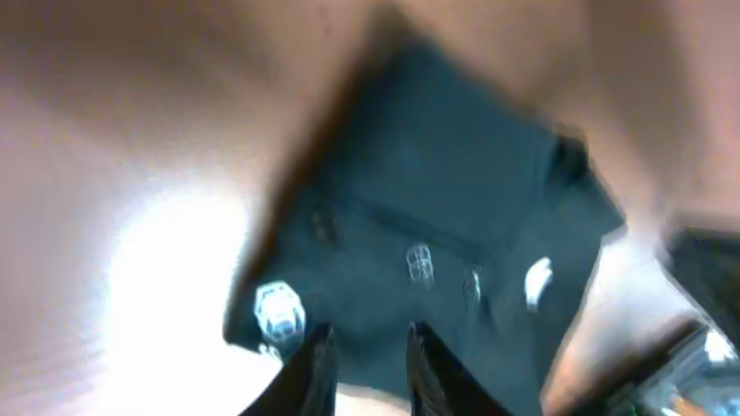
am i left of the cloth located at (448, 197)
Yes or no?

Yes.

I need the approach-axis distance from the fingertips to the cloth located at (448, 197).

12.0 centimetres.

